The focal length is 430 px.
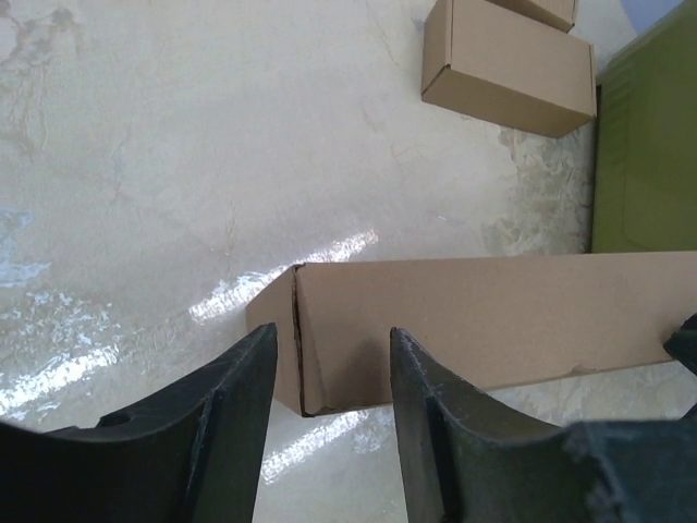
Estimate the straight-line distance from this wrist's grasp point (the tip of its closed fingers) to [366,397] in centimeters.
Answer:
3.3

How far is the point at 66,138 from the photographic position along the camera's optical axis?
316mm

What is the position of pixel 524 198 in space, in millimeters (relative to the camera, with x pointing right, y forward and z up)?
(182, 456, 71)

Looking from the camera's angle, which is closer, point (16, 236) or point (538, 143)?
point (16, 236)

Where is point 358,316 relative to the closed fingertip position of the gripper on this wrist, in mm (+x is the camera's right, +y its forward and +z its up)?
(10, 26, 3)

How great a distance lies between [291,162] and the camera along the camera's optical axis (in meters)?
0.373

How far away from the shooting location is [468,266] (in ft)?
0.653

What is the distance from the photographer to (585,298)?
0.692ft

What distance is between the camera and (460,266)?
198 mm

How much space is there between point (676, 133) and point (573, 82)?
0.111 metres

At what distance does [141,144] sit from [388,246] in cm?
22.2

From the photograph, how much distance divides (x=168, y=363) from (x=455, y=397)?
0.281m

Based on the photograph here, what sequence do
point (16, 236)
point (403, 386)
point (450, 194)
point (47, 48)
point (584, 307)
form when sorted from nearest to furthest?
point (403, 386), point (584, 307), point (16, 236), point (47, 48), point (450, 194)

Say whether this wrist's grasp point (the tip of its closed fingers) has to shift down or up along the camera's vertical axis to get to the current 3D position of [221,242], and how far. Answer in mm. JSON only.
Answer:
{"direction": "up", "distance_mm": 42}

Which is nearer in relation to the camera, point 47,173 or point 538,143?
point 47,173

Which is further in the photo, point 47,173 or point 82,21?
point 82,21

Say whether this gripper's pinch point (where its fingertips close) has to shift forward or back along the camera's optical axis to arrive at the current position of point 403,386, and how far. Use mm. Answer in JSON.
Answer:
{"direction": "back", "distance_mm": 37}

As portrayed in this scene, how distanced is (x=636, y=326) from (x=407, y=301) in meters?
0.125

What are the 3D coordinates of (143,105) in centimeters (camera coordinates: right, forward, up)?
(-17.1, 33.9, 12.9)

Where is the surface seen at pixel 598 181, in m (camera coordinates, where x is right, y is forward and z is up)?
(0.271, 0.469, 0.093)

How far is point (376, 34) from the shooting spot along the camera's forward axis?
1.407 ft

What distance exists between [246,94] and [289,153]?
0.207 feet

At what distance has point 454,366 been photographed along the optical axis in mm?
177

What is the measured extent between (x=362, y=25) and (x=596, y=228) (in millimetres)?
325

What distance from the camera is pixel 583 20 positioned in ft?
1.785

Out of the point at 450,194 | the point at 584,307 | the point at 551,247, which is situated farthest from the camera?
the point at 551,247

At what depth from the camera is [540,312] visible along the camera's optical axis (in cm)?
20.0
